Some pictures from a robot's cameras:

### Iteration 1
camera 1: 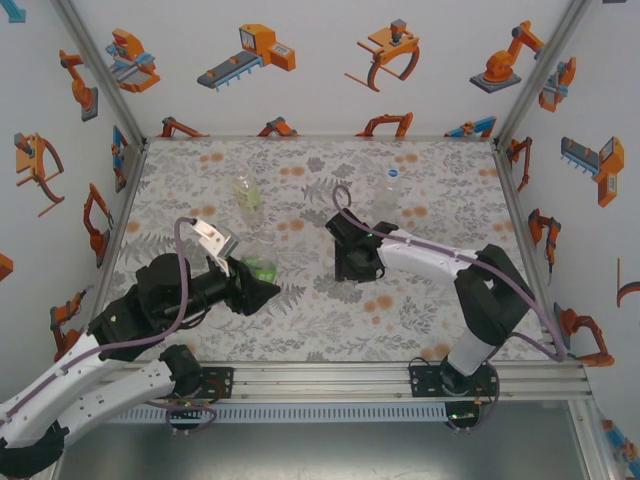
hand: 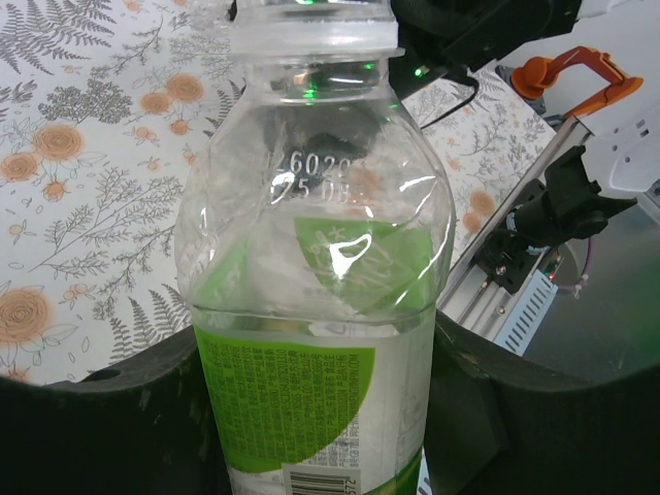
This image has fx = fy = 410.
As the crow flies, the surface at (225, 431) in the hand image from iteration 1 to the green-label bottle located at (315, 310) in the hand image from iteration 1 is 3.8 centimeters.
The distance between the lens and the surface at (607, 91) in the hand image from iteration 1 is 66.4 centimeters.

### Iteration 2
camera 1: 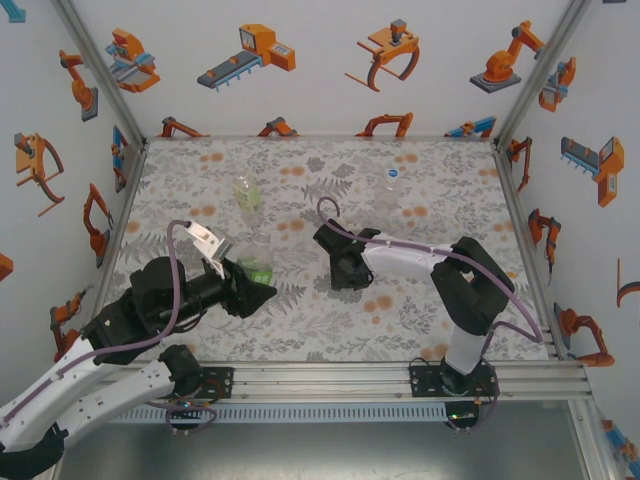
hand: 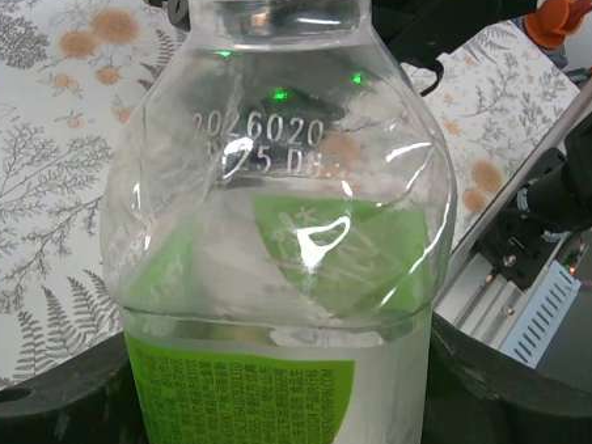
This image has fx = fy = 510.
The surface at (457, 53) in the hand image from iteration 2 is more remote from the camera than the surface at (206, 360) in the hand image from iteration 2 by 56.6 centimeters.
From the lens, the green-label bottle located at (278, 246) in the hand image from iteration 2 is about 6.9 centimeters away.
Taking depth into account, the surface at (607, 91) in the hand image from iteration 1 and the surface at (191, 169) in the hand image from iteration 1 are 67.8 centimeters apart.
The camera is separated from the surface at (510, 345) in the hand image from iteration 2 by 48.7 centimeters.
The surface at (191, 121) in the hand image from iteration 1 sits 45.2 centimeters from the camera.
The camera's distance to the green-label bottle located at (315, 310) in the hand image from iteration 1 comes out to 7.0 centimeters.
